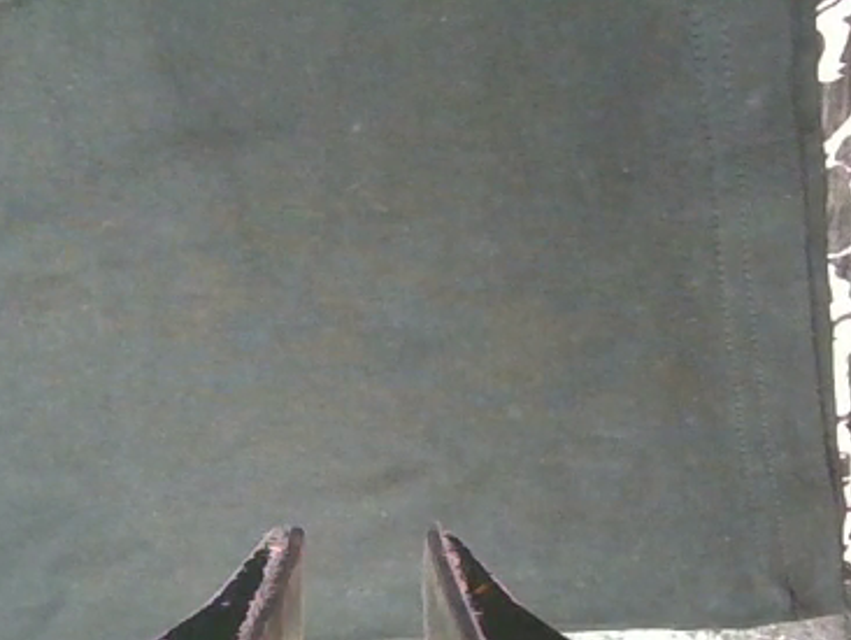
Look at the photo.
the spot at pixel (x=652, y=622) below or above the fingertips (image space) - Below
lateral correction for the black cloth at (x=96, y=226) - Left
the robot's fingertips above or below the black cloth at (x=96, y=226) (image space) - Below
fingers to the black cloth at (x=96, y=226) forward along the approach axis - 10.8 centimetres
